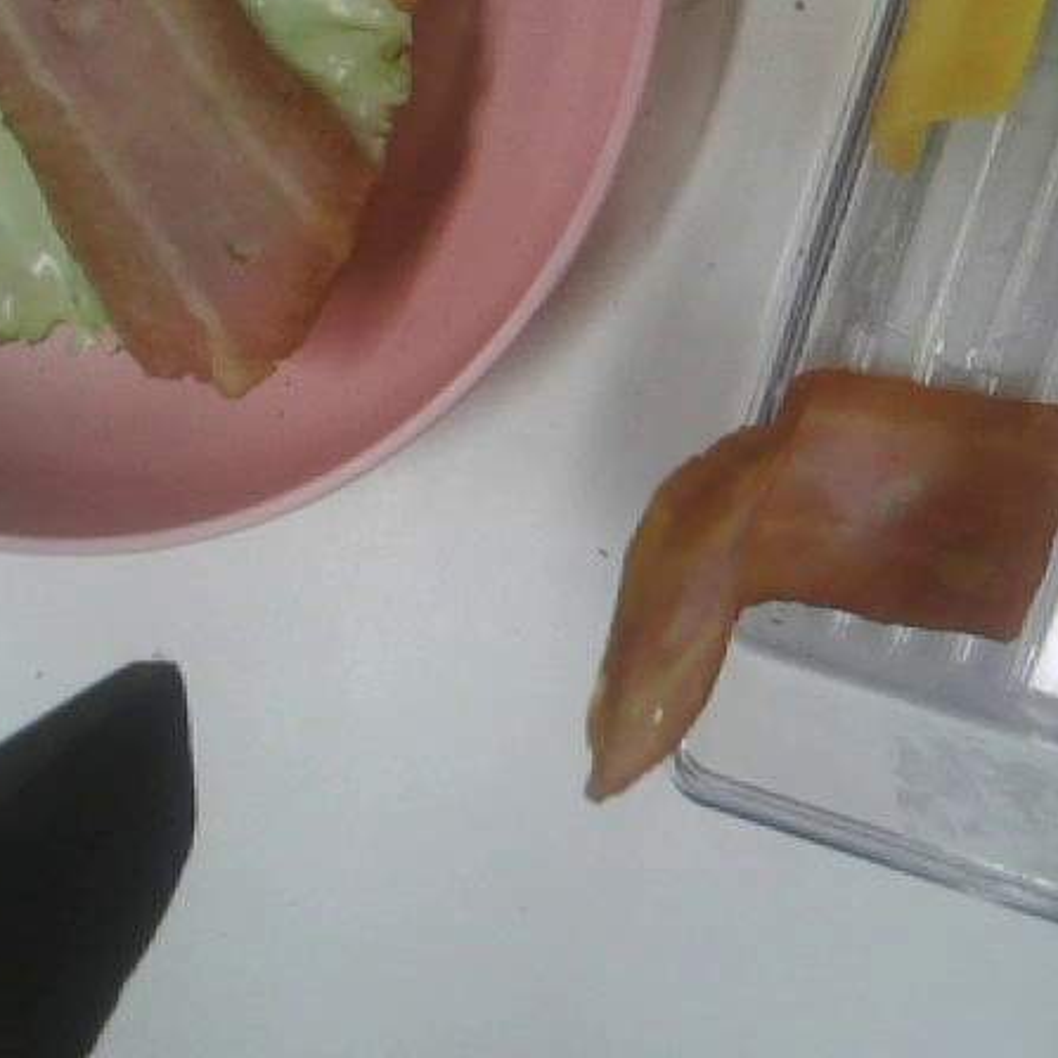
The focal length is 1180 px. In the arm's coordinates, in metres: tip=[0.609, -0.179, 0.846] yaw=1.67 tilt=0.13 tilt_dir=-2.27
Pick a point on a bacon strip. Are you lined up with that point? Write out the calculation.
Bacon strip: at (204, 181)
Going straight down, the gripper lands at: (657, 662)
Error right in the picture ≈ -0.074 m
Error up in the picture ≈ 0.052 m
Picture right, in the arm's axes = (cos(yaw), sin(yaw)) = (cos(1.67), sin(1.67)) = (-0.099, 0.995)
Picture up, in the arm's axes = (-sin(yaw), cos(yaw)) = (-0.995, -0.099)
Move = error right · picture right + error up · picture up = -0.074 · (-0.099, 0.995) + 0.052 · (-0.995, -0.099) = (-0.044, -0.079) m
Goal = tip + move = (0.609, -0.179) + (-0.044, -0.079) = (0.565, -0.258) m
Length of the move = √((-0.044)² + (-0.079)²) = 0.090 m
Lined up (within 0.02 m)? 0.090 ≥ 0.02, so no
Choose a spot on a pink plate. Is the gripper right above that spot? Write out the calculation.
Pink plate: at (20, 448)
Going straight down, the gripper lands at: (657, 662)
Error right in the picture ≈ -0.118 m
Error up in the picture ≈ 0.003 m
Picture right, in the arm's axes = (cos(yaw), sin(yaw)) = (cos(1.67), sin(1.67)) = (-0.099, 0.995)
Picture up, in the arm's axes = (-sin(yaw), cos(yaw)) = (-0.995, -0.099)
Move = error right · picture right + error up · picture up = -0.118 · (-0.099, 0.995) + 0.003 · (-0.995, -0.099) = (0.009, -0.118) m
Goal = tip + move = (0.609, -0.179) + (0.009, -0.118) = (0.618, -0.297) m
Length of the move = √(0.009² + (-0.118)²) = 0.118 m
Lined up (within 0.02 m)? 0.118 ≥ 0.02, so no
